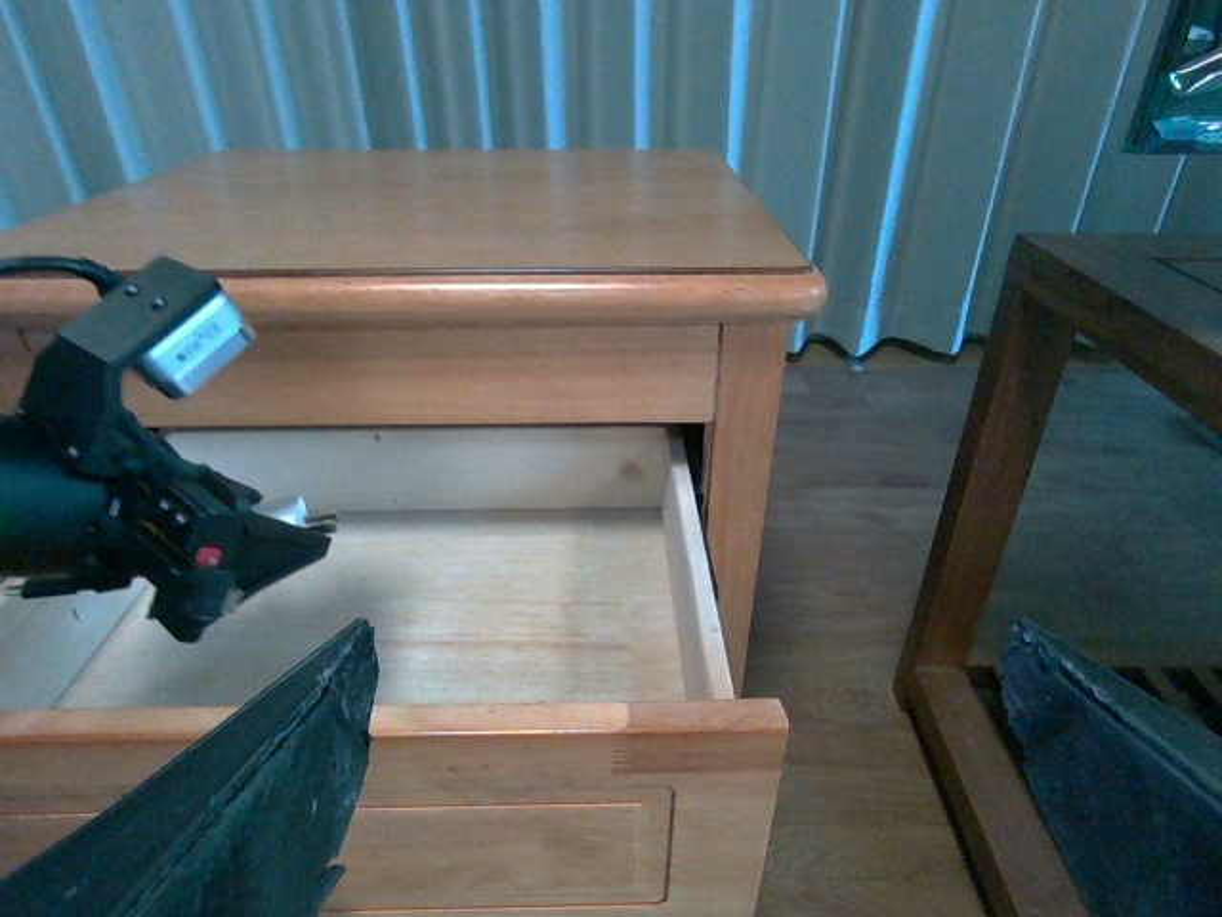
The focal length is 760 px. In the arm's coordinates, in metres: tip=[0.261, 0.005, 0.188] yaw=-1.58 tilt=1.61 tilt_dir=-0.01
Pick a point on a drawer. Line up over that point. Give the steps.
Drawer: pixel (695, 575)
Going straight down, the gripper lands: below the image
Offset right in the image ≈ 0.030 m
Offset up in the image ≈ 0.234 m
Image right, in the arm's axes = (cos(yaw), sin(yaw)) = (cos(-1.58), sin(-1.58)) = (-0.009, -1.000)
Image up, in the arm's axes = (-sin(yaw), cos(yaw)) = (1.000, -0.009)
Move = offset right × image right + offset up × image up = 0.030 × (-0.009, -1.000) + 0.234 × (1.000, -0.009) = (0.234, -0.032) m
New position = tip + move = (0.261, 0.005) + (0.234, -0.032) = (0.495, -0.027) m
Distance to move = √(0.234² + (-0.032)²) = 0.236 m
Lined up before the move (within 0.02 m)? 0.236 ≥ 0.02, so no
